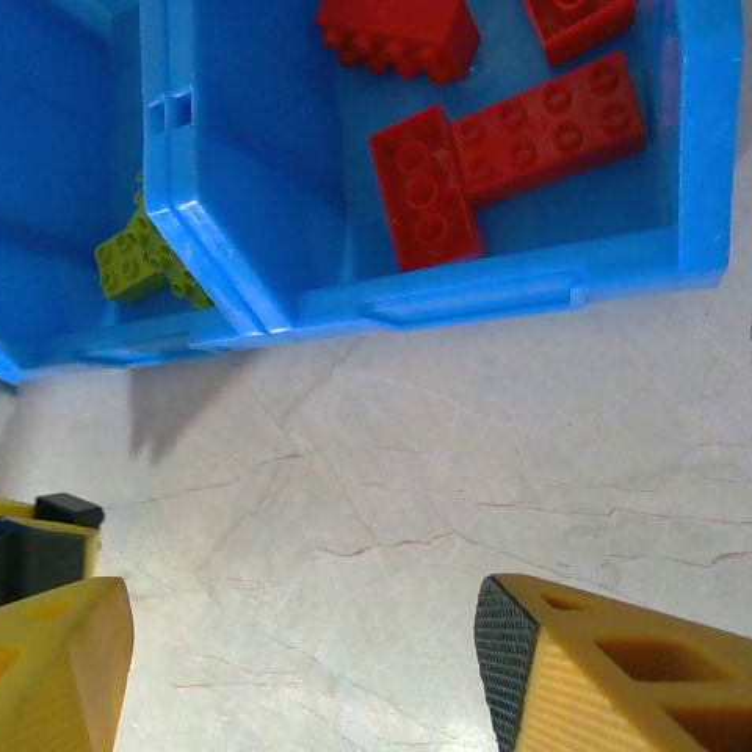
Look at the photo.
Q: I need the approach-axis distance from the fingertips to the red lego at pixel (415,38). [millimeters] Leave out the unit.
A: 212
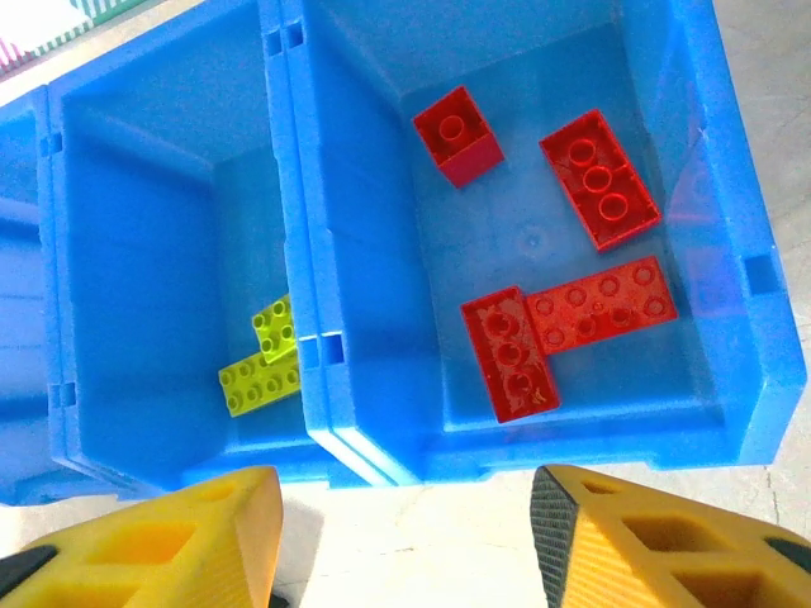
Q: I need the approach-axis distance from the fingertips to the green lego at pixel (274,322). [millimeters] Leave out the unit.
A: 192
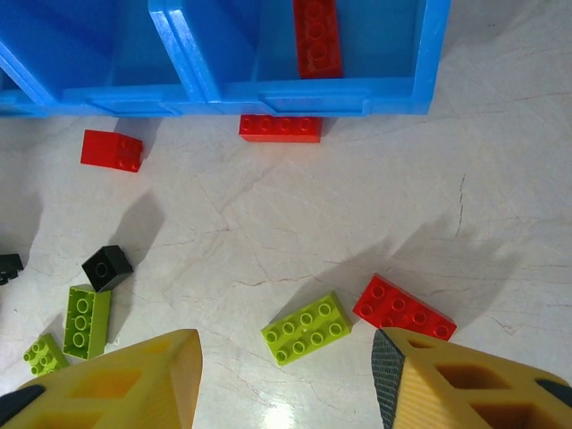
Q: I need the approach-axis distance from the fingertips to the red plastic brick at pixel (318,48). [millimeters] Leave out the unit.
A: 224
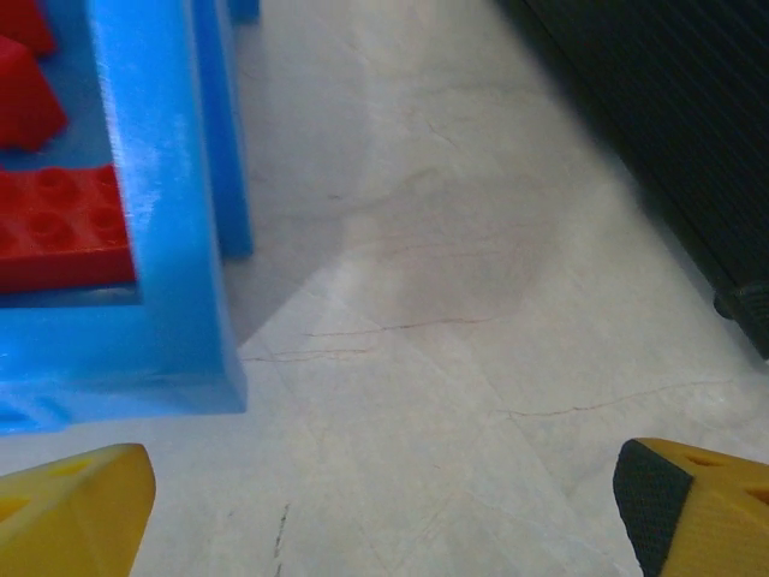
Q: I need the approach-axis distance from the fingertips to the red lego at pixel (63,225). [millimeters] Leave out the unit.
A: 37
